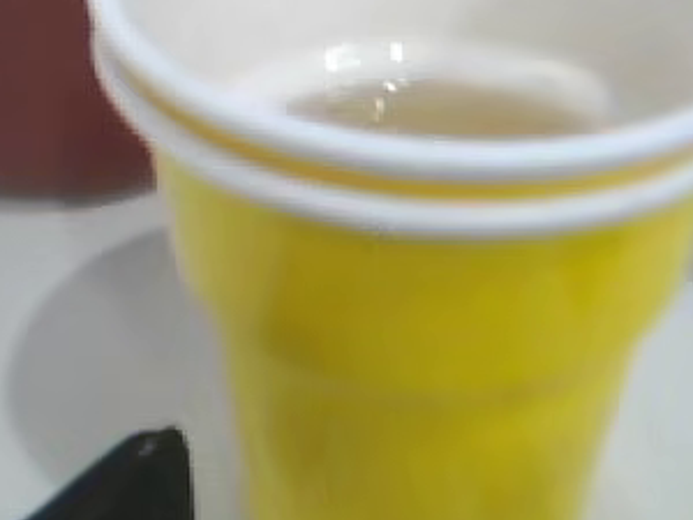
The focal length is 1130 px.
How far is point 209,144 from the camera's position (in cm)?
9.9

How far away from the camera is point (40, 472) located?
0.170m

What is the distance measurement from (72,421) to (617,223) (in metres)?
0.105

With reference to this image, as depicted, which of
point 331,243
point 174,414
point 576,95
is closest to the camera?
point 331,243

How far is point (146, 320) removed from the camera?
7.67 inches

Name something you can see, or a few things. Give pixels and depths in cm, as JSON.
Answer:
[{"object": "yellow cup", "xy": [437, 211], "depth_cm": 9.4}]

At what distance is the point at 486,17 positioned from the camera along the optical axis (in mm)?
143

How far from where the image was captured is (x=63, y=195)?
0.219 metres

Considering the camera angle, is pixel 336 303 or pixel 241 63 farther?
pixel 241 63

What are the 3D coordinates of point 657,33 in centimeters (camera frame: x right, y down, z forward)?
(3.6, -2.6, 12.9)

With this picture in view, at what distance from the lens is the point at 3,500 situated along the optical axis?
16.7cm

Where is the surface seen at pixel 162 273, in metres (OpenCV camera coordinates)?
(-0.032, 0.002, 0.204)

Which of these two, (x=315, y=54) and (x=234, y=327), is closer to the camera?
(x=234, y=327)

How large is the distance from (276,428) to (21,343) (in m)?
0.079

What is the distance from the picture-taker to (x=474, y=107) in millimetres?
141

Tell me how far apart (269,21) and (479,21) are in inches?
1.05

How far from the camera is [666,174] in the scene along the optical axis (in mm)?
101
